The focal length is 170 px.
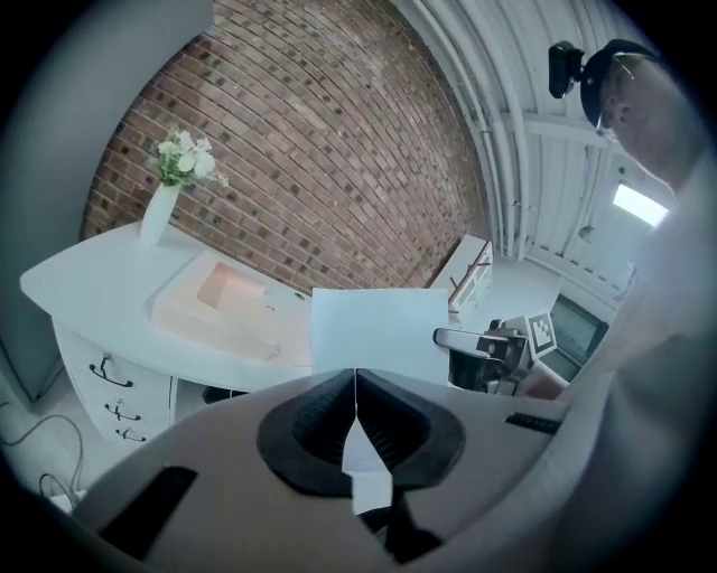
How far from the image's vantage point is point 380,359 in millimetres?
223

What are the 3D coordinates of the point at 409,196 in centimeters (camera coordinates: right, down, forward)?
(35.2, -57.8, 99.3)

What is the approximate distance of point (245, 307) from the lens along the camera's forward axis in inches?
17.96

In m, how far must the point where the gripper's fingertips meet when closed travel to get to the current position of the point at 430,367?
0.164

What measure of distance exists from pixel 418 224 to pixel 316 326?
1.155m

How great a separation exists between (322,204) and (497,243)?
2.652 m

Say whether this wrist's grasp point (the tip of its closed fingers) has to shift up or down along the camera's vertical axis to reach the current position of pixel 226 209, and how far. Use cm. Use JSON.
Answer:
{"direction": "up", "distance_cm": 36.7}

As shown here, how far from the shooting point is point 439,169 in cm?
101.0

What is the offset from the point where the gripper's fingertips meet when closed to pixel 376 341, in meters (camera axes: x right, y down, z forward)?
(0.023, 0.026, 0.119)

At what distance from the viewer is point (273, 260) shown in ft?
2.522

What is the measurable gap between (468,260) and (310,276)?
132.9 cm

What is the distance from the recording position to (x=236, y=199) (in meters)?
0.571

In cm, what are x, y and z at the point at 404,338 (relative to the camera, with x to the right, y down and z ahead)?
(7.2, 7.6, 23.1)

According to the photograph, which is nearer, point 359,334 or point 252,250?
point 359,334

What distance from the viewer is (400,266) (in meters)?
1.239

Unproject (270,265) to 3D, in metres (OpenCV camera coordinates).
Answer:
(-0.410, -0.097, 0.772)

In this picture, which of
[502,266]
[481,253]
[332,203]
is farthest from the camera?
[502,266]

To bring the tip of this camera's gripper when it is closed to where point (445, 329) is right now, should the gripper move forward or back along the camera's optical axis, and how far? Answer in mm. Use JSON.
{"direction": "forward", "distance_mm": 110}

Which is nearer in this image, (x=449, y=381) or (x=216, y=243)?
(x=449, y=381)

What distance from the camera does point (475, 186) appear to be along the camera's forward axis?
131.4cm

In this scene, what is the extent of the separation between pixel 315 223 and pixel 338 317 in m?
0.677

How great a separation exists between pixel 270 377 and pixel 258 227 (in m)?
0.626

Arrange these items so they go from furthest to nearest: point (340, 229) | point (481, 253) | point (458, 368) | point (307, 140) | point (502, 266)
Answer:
1. point (502, 266)
2. point (481, 253)
3. point (340, 229)
4. point (307, 140)
5. point (458, 368)

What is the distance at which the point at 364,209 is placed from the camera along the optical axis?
888 mm

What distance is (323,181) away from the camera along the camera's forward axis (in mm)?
716

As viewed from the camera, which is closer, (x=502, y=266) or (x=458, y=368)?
(x=458, y=368)

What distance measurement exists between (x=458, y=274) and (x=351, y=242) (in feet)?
3.346
